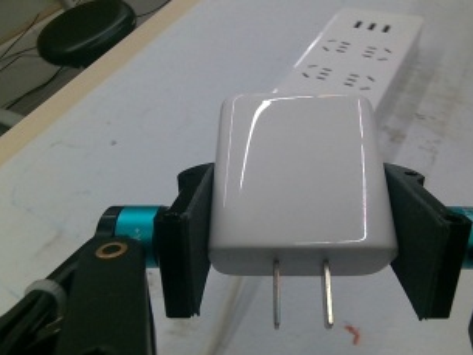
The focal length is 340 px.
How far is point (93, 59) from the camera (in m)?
1.015
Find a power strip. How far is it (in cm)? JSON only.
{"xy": [354, 59], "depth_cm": 29.9}
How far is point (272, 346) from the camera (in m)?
0.196
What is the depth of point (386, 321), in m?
0.195
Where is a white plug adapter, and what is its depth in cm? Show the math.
Location: (301, 216)
Endpoints: (214, 185), (385, 185)
Span in pixels = 385 - 214 = 171 px
Real span: about 4.9 cm
Depth = focal length * real span / span in pixels = 340 * 4.9 / 171 = 9.7 cm
